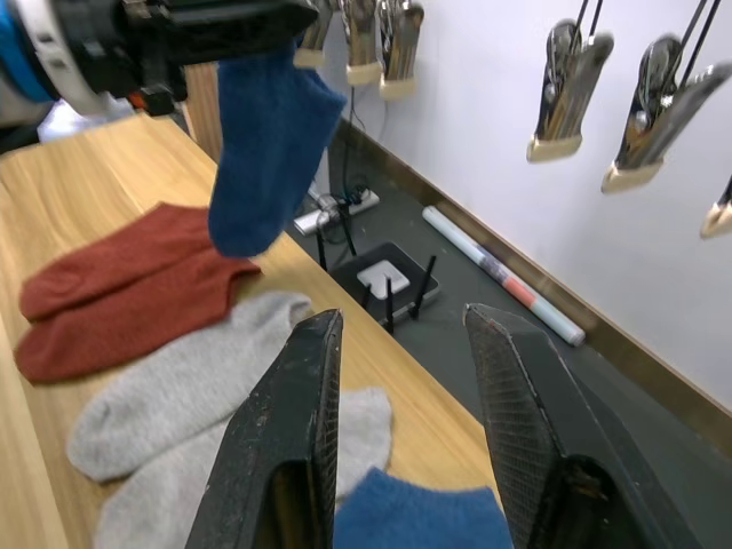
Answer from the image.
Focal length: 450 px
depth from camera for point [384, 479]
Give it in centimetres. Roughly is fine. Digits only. 28
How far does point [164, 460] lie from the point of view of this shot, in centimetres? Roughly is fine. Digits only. 28
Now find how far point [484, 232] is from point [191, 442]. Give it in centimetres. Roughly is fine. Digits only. 108
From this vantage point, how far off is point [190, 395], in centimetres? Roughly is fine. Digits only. 32
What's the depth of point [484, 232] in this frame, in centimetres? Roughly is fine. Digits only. 125
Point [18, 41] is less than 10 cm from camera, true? No.
